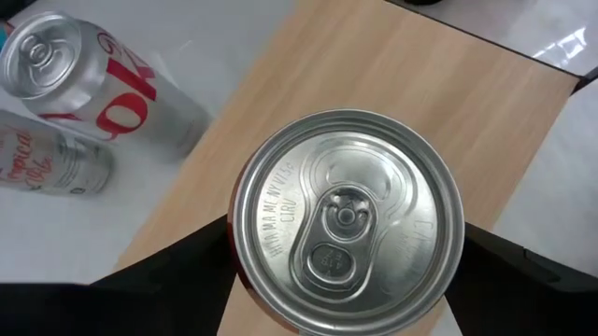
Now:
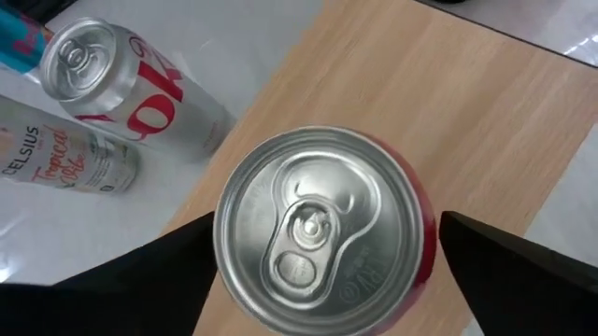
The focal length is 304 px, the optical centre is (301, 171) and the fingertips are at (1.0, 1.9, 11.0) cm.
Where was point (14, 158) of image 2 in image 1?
out of view
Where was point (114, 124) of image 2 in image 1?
[82, 123]
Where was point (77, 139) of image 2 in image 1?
[43, 140]
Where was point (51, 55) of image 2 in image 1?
[12, 50]
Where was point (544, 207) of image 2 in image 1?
[510, 202]
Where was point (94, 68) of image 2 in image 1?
[59, 65]
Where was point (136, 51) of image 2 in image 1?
[105, 48]
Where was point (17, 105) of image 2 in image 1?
out of view
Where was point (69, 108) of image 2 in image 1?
[32, 106]
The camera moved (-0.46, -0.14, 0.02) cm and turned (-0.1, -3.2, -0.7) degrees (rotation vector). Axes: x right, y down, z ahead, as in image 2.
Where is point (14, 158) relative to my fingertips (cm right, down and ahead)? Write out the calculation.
In image 1: out of view, so can't triangulate
Estimated depth ~ 19.8 cm
Right of the camera ~ -19.0 cm
Down from the camera ~ -0.9 cm
Offset = (right, down, depth) - fingertips = (-19.0, -0.9, 19.8) - (1.0, 1.9, 11.0) = (-20.0, -2.8, 8.8) cm
Would closing now pinch that exact spot? no
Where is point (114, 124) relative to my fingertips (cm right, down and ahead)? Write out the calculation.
In image 1: (82, 123)
Lens distortion: small
Without the rotation = (82, 123) rotated by (0.1, 3.2, 0.7) degrees = (107, 122)
Shift in x = 107 - 114 = -7 px, too small to triangulate
Estimated depth ~ 18.9 cm
Right of the camera ~ -11.8 cm
Down from the camera ~ -2.9 cm
Offset = (right, down, depth) - fingertips = (-11.8, -2.9, 18.9) - (1.0, 1.9, 11.0) = (-12.8, -4.8, 7.9) cm
Would closing now pinch that exact spot? no
